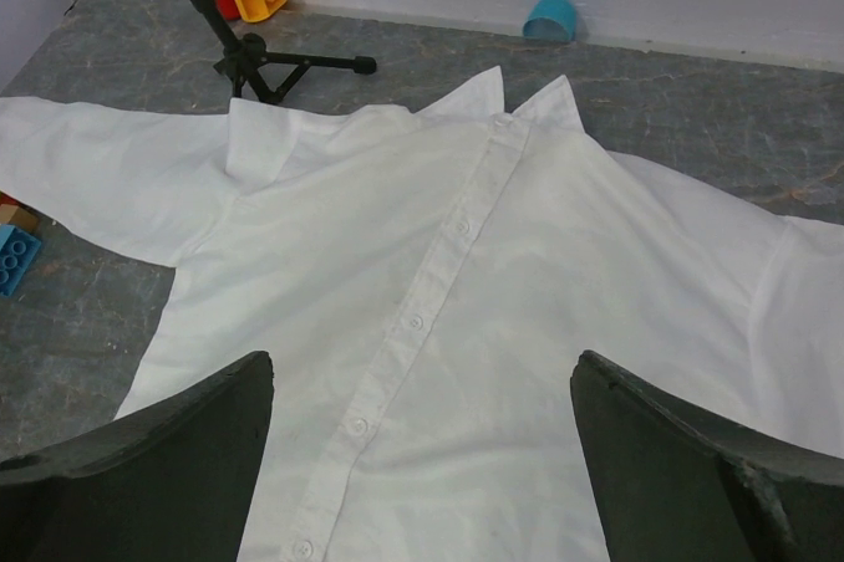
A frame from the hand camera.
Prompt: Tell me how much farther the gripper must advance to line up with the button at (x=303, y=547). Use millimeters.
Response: Approx. 15 mm

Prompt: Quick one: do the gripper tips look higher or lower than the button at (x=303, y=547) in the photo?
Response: Higher

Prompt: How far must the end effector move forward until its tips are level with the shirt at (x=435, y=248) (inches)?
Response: Approx. 8.0 in

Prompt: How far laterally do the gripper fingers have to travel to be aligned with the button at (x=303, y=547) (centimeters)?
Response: 8.0 cm left

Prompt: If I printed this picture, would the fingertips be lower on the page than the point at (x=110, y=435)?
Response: No

